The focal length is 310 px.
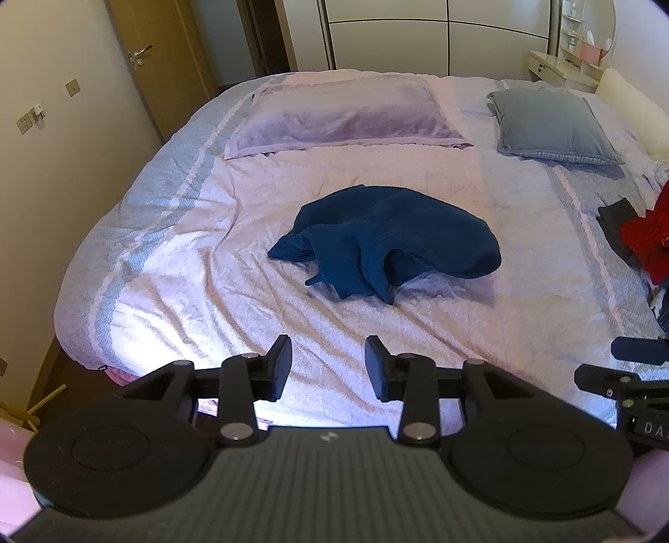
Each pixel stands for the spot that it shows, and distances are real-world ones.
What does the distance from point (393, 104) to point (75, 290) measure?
106.8 cm

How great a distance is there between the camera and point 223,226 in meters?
0.722

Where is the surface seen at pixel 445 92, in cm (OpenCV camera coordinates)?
(47.0, -74.0, 106.9)

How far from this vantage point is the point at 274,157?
2.954 ft

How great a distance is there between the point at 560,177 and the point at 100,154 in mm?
2263

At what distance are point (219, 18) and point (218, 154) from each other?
231.4 cm

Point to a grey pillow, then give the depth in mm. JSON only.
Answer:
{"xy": [552, 125], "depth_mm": 695}

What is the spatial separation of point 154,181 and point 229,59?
2.315 meters

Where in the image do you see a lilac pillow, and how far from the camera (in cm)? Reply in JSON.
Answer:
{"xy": [343, 115], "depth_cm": 87.4}

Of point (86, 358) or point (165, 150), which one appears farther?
point (165, 150)

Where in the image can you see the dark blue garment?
(389,242)

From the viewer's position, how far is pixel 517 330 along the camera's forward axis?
1.492 ft

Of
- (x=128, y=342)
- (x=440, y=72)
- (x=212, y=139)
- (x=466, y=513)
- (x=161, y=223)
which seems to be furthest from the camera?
(x=440, y=72)

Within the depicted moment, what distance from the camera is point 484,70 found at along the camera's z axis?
170.4 centimetres

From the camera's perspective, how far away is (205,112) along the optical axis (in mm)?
1181

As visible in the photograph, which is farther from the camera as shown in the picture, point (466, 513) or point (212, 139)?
point (212, 139)

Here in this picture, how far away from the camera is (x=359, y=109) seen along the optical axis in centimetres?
86.6

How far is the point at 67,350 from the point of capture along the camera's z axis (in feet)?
1.892

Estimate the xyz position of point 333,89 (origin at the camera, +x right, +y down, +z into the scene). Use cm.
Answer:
(0.8, -64.3, 96.8)

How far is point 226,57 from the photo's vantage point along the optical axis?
2.367 metres
